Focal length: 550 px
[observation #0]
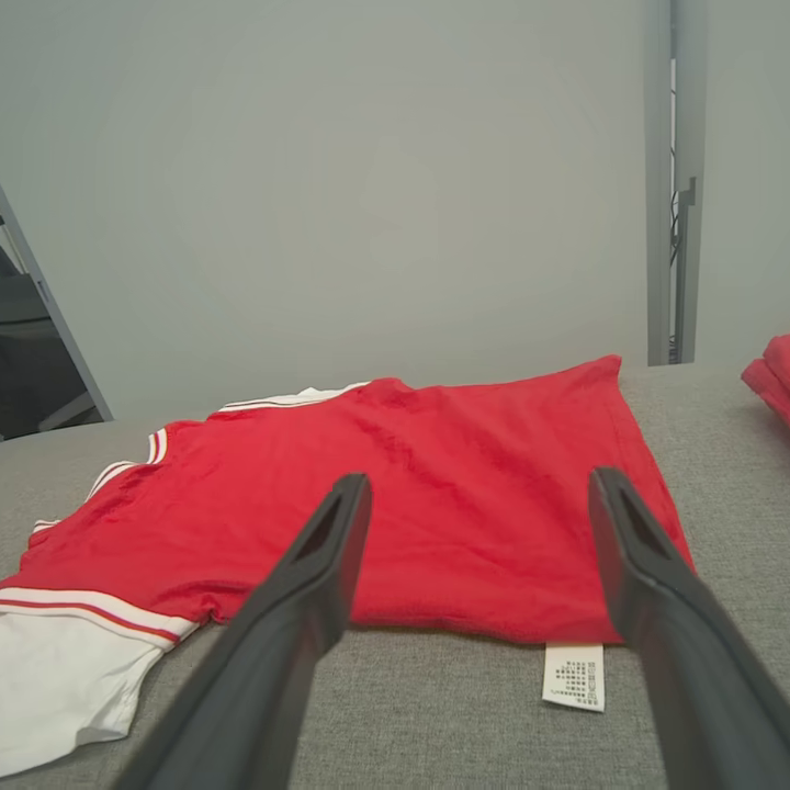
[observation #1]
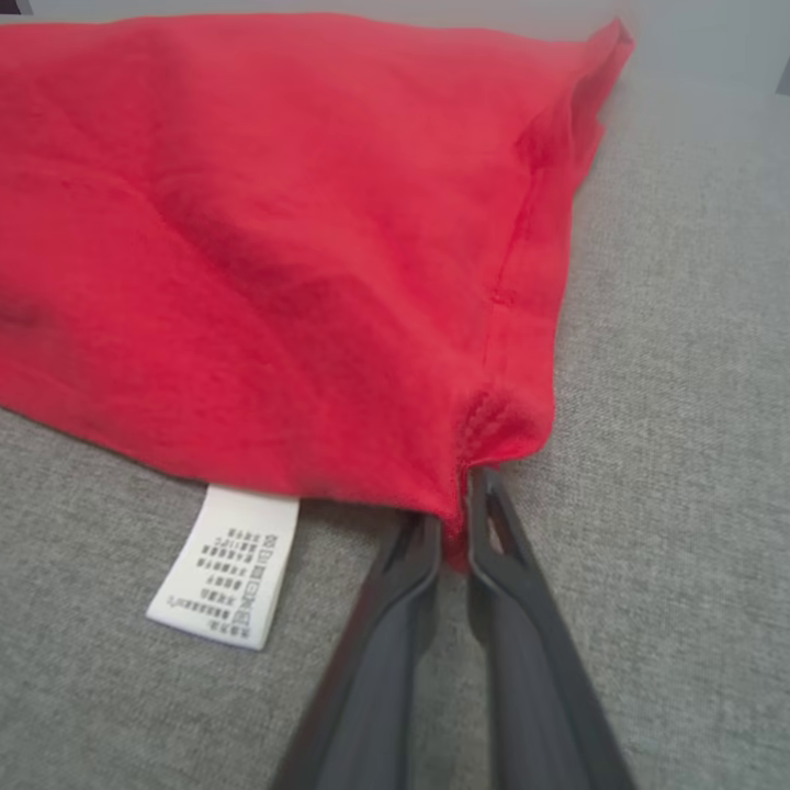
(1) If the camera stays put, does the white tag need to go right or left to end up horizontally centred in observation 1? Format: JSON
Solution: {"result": "right"}
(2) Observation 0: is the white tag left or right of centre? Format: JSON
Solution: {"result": "right"}
